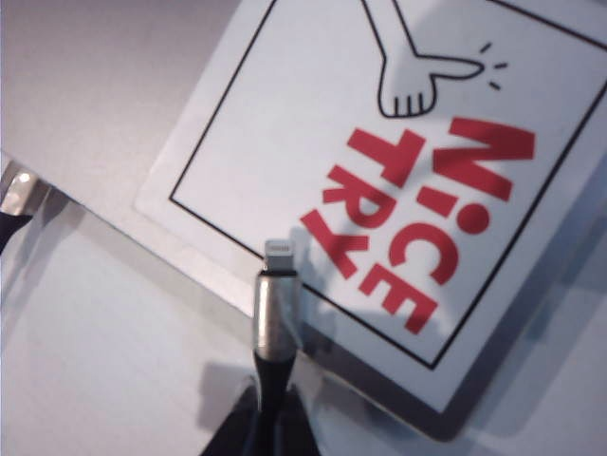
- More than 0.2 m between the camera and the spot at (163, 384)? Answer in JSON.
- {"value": false}
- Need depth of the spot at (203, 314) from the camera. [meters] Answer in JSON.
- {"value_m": 0.13}
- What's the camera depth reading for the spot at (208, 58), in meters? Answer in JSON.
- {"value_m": 0.11}
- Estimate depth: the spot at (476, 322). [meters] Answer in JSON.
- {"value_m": 0.09}
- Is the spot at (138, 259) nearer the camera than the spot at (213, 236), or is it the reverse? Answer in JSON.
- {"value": "spot at (213, 236)"}
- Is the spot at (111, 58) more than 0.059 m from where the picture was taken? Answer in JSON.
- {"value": true}
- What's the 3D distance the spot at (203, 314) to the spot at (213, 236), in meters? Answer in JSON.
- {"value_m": 0.03}
